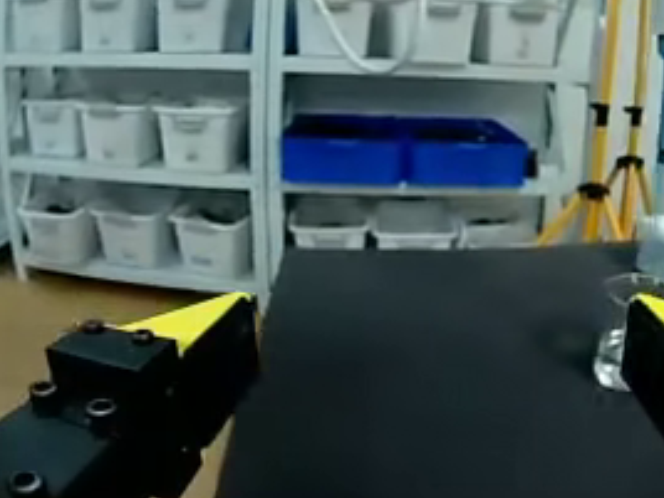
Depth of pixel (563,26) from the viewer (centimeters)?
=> 187.6 cm.
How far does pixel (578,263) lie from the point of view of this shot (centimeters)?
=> 60.1 cm.
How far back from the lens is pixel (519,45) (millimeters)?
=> 1593 mm.
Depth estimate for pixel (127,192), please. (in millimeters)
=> 2240 mm.
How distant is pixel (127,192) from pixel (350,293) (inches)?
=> 76.5 in.
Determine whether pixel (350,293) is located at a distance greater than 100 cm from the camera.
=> No.
